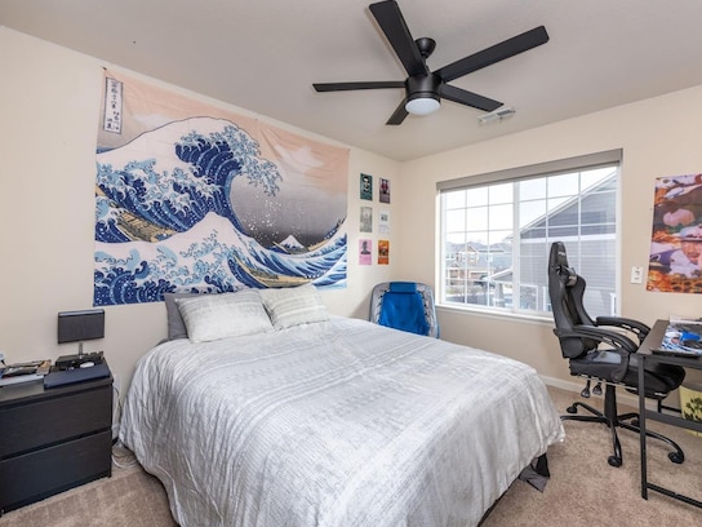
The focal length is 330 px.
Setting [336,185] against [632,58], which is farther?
[336,185]

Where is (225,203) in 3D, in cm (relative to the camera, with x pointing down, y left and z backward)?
(-51, 105, -286)

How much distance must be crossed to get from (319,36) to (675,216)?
2911 millimetres

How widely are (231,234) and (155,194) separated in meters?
0.62

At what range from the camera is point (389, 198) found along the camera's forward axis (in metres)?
4.27

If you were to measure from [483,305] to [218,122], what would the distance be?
10.6 ft

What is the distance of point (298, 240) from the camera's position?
3332 millimetres

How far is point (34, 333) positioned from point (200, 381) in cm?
127

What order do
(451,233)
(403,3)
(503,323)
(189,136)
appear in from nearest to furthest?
(403,3), (189,136), (503,323), (451,233)

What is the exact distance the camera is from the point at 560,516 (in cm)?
155

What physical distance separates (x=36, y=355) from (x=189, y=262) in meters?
1.01

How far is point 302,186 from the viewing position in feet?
11.0

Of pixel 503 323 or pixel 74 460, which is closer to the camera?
pixel 74 460

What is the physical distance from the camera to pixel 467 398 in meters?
1.42

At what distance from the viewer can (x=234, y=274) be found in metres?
2.93

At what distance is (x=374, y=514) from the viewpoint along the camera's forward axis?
0.94 m

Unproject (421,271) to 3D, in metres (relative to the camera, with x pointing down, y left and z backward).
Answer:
(0.11, -0.92, -4.17)

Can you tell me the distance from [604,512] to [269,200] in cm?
311

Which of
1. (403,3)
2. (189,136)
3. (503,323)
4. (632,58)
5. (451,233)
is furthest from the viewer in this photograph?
(451,233)

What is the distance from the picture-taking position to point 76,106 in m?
2.24

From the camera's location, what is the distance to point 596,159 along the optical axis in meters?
2.79

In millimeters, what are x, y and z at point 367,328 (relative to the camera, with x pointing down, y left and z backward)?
(529, -142, -2685)

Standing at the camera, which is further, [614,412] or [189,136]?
[189,136]
